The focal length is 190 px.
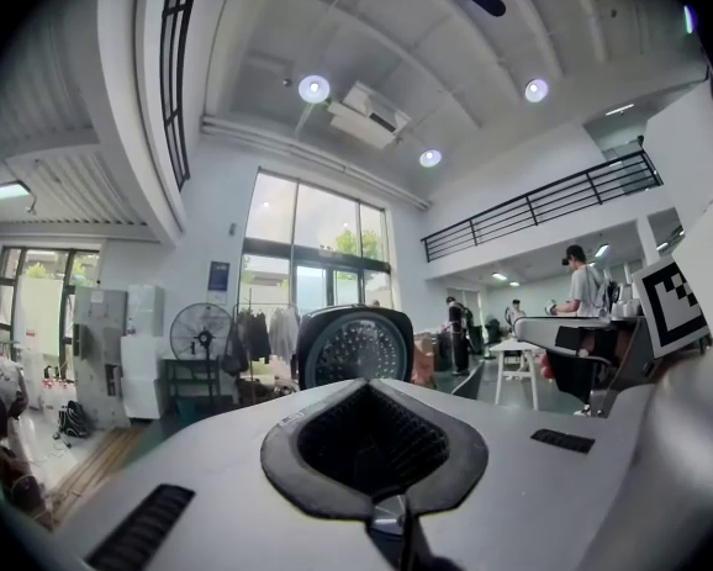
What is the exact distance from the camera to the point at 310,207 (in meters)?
4.035

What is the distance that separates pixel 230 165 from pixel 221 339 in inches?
123.93

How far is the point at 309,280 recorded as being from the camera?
369.8 centimetres

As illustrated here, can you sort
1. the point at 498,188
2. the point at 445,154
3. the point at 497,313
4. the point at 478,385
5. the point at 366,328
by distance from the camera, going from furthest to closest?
1. the point at 497,313
2. the point at 445,154
3. the point at 498,188
4. the point at 478,385
5. the point at 366,328

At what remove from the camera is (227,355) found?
7.530ft

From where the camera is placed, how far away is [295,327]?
280.0cm

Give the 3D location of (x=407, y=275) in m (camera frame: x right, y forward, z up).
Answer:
(1.371, 4.908, 0.268)

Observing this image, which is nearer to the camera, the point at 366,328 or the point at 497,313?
the point at 366,328

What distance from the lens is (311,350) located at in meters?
0.312

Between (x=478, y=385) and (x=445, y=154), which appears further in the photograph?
(x=445, y=154)

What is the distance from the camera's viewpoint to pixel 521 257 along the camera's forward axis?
3.433m

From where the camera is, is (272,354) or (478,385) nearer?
(478,385)

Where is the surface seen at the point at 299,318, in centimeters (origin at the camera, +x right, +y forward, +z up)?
(-92.2, 292.6, -53.3)

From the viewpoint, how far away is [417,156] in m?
4.678

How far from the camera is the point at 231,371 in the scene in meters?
2.139

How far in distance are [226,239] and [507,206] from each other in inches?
229.66

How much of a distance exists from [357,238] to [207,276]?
330.6 cm

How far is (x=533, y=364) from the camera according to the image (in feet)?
4.754

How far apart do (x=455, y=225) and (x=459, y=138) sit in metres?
2.493

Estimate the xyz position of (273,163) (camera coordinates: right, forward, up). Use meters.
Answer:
(-1.775, 3.406, 2.583)

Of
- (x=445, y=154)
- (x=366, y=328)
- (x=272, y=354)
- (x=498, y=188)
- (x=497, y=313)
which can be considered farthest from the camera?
(x=497, y=313)

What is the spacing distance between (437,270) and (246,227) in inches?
186.20

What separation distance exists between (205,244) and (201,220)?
17.63 inches
